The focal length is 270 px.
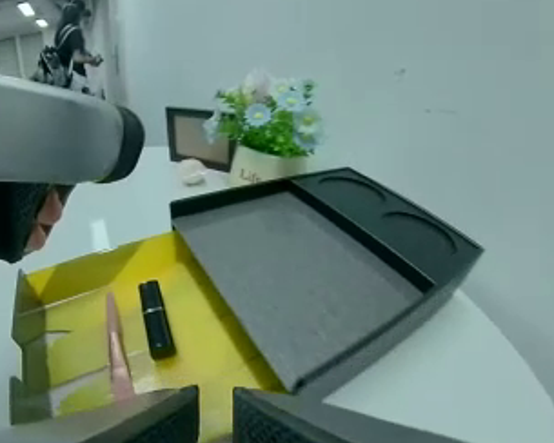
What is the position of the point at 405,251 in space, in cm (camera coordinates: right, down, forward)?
(11.7, 2.5, 24.4)

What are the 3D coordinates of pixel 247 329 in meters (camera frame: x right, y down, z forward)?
(-0.017, 0.068, 0.164)

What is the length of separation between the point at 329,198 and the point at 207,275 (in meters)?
0.17

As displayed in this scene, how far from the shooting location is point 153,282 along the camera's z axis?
9.02 inches

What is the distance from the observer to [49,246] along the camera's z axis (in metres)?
0.28

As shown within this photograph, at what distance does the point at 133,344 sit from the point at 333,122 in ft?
1.51

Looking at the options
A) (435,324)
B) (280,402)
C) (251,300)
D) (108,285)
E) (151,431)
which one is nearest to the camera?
(151,431)

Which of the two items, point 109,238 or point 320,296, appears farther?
point 109,238

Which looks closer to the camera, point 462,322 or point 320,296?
point 320,296

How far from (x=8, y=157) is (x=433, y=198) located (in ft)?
1.39

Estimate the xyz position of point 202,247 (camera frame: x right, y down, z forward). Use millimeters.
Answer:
(-63, 22, 227)

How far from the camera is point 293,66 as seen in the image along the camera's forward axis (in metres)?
0.54

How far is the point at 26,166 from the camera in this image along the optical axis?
0.176 feet

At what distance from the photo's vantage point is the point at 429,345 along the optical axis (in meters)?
0.25

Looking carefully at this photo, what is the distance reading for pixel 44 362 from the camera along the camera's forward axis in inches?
6.03

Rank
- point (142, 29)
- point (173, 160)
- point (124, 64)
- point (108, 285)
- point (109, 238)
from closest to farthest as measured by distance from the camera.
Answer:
point (108, 285), point (109, 238), point (173, 160), point (142, 29), point (124, 64)

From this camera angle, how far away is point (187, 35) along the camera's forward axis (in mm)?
913

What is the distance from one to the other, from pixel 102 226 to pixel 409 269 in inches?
14.64

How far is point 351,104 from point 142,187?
377mm

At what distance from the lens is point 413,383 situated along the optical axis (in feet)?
0.70

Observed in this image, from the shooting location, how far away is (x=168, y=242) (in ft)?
0.87

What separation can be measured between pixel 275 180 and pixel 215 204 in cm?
7.9

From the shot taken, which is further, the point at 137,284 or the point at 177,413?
the point at 137,284
